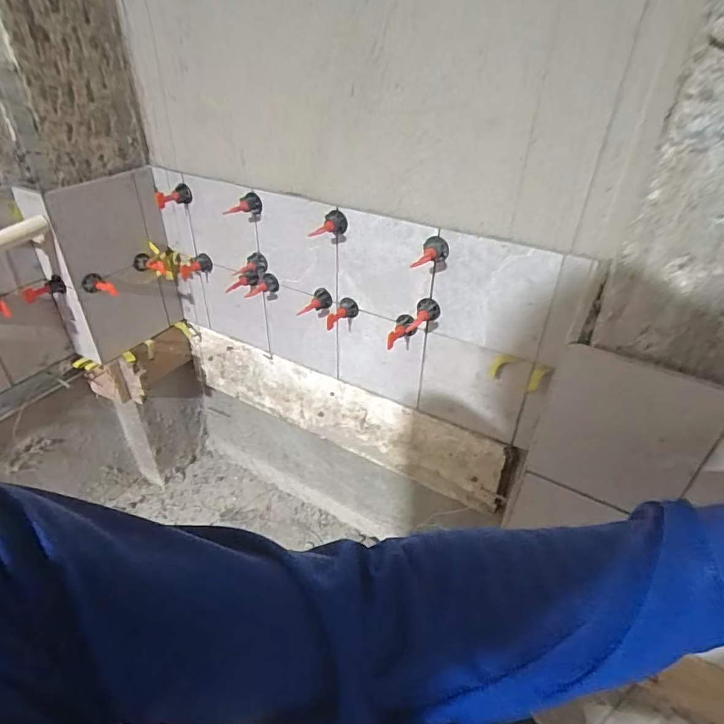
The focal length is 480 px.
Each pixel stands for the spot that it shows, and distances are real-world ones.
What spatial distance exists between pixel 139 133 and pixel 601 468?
0.84 m

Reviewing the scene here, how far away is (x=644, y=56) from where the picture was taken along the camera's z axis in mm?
429

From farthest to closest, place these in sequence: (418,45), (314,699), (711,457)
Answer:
(418,45) > (711,457) > (314,699)

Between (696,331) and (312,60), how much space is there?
1.735 ft

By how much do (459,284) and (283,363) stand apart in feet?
1.28

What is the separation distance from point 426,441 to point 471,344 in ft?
0.69

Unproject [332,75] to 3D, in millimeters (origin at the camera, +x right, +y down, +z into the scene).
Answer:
(-38, -363, 604)

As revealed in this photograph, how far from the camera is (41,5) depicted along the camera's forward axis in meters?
0.62

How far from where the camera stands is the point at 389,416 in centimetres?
80.3

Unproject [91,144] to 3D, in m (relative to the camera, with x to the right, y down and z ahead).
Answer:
(-0.415, -0.333, 0.730)

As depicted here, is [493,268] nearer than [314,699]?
No

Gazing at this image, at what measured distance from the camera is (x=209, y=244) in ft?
2.69

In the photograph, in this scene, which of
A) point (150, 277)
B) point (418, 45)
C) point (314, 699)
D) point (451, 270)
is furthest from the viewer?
point (150, 277)

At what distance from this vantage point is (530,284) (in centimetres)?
56.3

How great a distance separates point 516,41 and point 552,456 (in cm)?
41.0

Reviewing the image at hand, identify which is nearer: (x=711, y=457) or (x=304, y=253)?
(x=711, y=457)

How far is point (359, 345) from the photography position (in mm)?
763

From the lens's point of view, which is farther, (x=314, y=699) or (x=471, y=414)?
(x=471, y=414)

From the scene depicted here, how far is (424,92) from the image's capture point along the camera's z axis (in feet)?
1.77

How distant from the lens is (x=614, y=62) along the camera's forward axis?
44.2 centimetres

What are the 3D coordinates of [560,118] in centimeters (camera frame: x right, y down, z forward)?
(20.2, -24.7, 48.3)

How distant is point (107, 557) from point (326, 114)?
604mm

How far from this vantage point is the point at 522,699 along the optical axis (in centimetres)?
24.0
